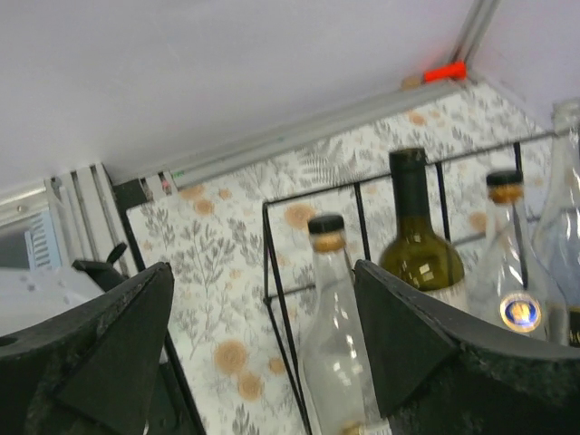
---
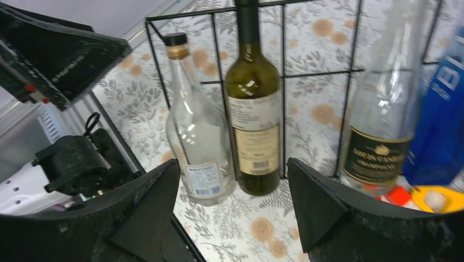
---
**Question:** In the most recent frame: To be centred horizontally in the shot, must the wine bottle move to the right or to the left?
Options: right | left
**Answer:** left

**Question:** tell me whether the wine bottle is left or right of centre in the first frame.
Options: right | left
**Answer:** right

